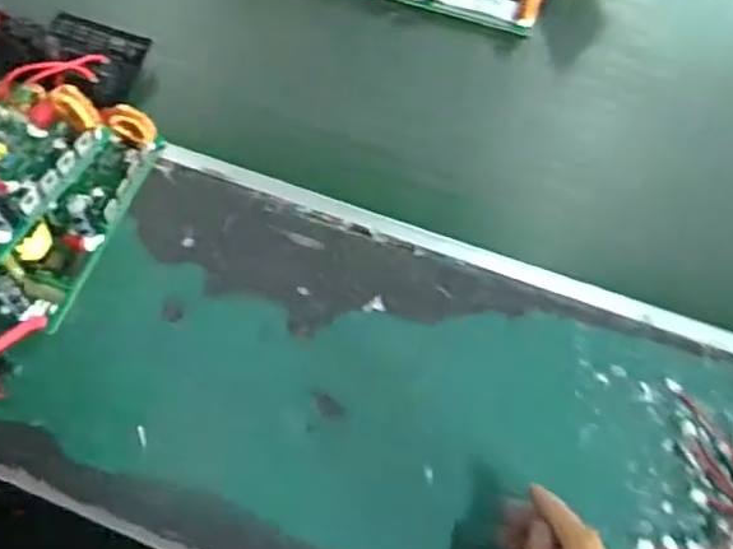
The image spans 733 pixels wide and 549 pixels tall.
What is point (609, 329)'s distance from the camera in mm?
559

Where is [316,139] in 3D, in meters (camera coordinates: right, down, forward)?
(-0.069, -0.179, 0.950)

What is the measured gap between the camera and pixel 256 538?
479 millimetres

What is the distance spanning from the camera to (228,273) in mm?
557

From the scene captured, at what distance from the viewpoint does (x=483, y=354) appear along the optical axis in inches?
21.82

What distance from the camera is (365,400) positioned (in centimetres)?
52.4

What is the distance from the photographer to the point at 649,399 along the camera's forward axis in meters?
0.54

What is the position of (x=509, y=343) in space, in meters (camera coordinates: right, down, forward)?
(0.103, 0.050, 0.558)

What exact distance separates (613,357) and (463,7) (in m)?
0.36

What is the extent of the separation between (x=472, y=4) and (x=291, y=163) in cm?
37.4

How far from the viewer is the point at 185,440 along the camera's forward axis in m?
0.50

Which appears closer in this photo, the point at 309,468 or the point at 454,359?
the point at 309,468

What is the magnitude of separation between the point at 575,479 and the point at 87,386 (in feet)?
1.11

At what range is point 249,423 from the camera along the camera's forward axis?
1.666 ft

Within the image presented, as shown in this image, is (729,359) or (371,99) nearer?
(729,359)

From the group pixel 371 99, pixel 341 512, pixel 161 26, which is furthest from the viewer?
pixel 161 26

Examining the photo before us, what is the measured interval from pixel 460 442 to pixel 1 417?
0.32 m

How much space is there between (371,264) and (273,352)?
10.3 centimetres

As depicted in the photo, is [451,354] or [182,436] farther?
[451,354]

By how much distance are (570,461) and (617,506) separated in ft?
0.12

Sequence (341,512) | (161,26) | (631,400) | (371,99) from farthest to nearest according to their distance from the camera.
(161,26) → (371,99) → (631,400) → (341,512)

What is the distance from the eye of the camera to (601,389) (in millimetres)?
542

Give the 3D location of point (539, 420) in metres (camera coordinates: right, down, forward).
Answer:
(0.117, 0.100, 0.527)
